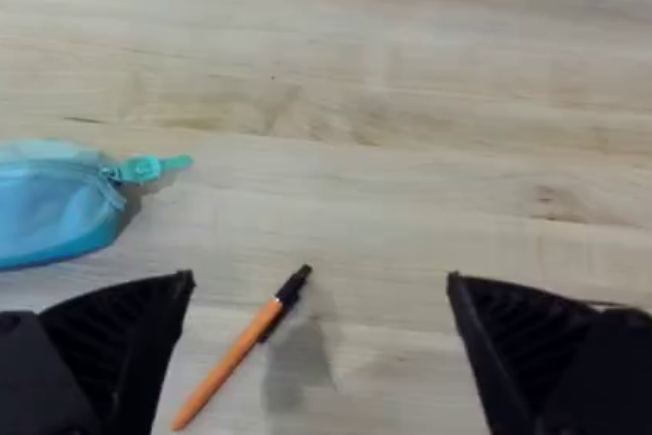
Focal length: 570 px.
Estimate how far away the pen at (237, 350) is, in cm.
39.4
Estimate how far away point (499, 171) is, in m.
0.431
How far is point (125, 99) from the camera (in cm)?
46.0
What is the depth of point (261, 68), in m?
0.462
